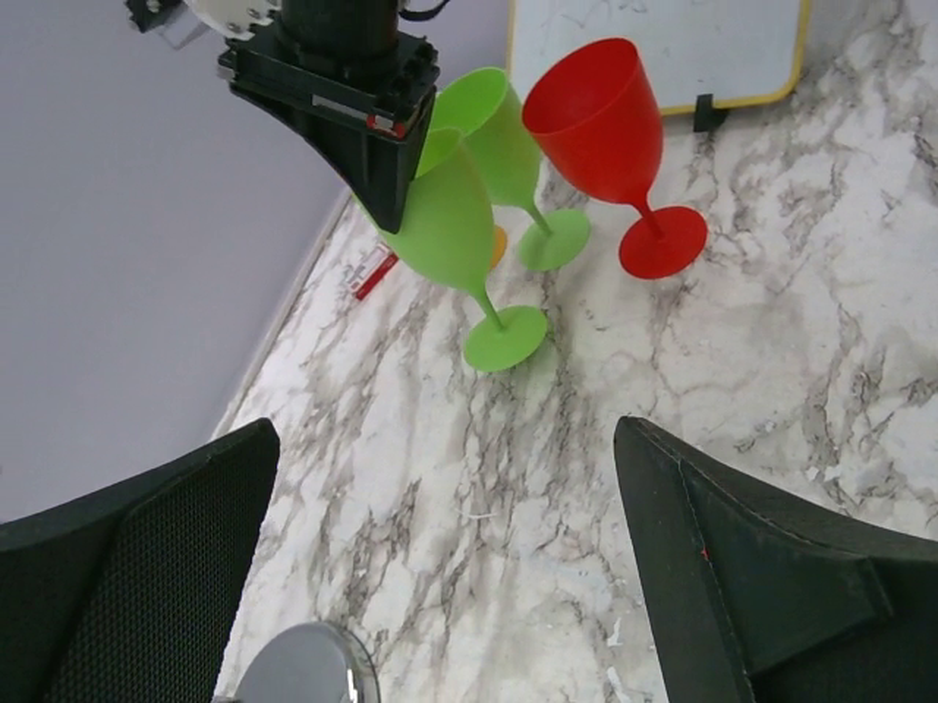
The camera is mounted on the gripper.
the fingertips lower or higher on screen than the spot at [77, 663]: higher
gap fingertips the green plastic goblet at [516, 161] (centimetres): 34
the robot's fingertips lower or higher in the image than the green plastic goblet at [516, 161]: lower
